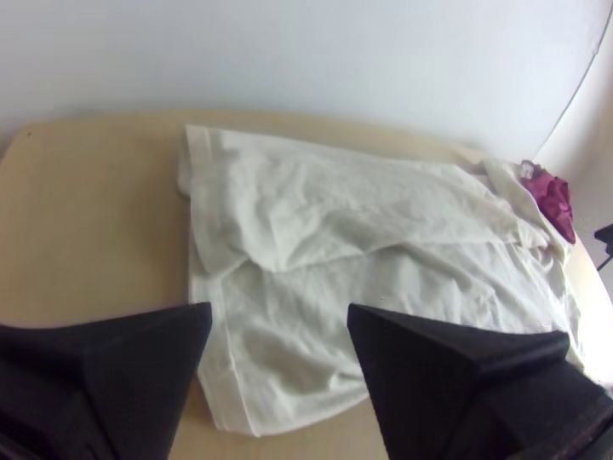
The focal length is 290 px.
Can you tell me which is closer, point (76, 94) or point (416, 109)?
point (76, 94)

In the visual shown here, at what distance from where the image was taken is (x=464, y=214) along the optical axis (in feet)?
1.143

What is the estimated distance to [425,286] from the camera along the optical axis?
0.256m

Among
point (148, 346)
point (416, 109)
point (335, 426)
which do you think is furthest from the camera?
point (416, 109)

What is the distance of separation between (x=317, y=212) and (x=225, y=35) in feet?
1.061

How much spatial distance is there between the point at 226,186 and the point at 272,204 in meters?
0.039

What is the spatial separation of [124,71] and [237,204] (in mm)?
343

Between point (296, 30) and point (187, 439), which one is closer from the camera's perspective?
point (187, 439)

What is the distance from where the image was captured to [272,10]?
351 millimetres

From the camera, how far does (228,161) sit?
0.244m

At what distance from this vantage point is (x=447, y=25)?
43.2cm

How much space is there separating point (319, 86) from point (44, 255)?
0.488 metres

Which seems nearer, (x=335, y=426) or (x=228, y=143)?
(x=335, y=426)

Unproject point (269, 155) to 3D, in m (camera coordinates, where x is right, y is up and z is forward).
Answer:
(-0.035, 0.072, 0.277)

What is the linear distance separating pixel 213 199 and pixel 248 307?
0.278ft

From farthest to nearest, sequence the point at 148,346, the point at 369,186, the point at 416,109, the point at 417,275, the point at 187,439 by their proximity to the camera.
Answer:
the point at 416,109
the point at 369,186
the point at 417,275
the point at 187,439
the point at 148,346

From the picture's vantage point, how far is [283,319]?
0.194m

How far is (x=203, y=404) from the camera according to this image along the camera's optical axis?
0.486 feet

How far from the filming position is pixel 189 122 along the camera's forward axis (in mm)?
322

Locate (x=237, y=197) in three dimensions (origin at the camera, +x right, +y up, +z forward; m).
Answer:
(-0.053, 0.025, 0.219)

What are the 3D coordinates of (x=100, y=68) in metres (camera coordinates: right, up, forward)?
(-0.306, 0.253, 0.317)

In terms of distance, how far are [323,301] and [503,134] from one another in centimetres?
91.8

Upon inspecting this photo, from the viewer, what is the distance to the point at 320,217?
0.255 metres
